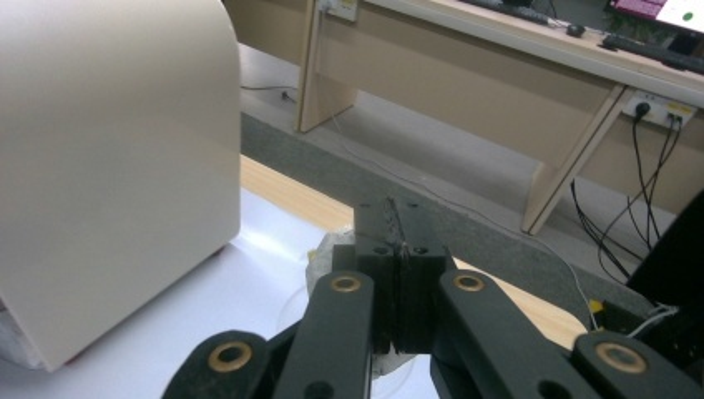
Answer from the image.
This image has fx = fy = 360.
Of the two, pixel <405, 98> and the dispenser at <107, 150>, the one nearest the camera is the dispenser at <107, 150>.
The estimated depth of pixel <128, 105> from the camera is 176 mm.
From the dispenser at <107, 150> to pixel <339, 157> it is 1563 mm.
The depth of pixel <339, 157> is 1728 mm.
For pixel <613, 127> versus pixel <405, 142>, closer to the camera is pixel <613, 127>.
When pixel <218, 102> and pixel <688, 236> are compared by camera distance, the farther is pixel <688, 236>.
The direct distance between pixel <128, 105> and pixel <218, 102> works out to 61 mm.
